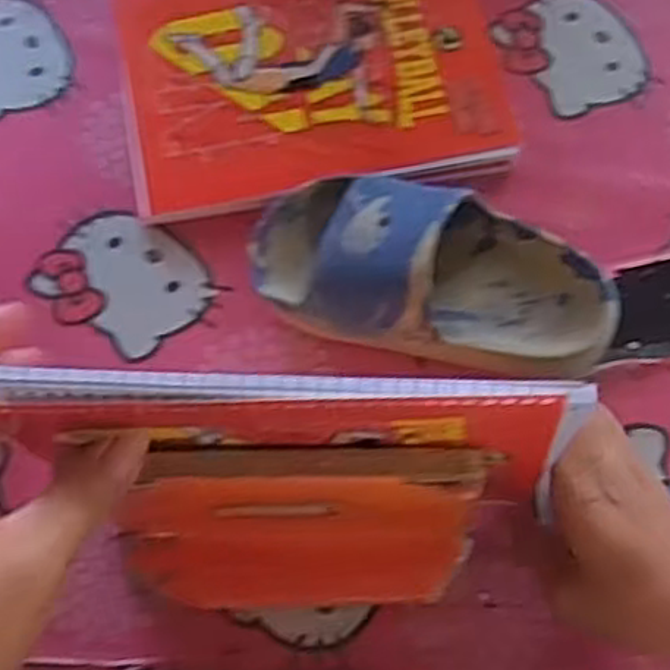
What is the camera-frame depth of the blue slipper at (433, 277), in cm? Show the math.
Edges: (255, 230), (619, 317)
True span across the view ≈ 17.9 cm
Apparent span = √((619 − 255)² + (317 − 230)²) = 374 px
Focal length ≈ 970 px
Depth = focal length × true span ÷ apparent span = 970 × 17.9 ÷ 374 = 46.4 cm
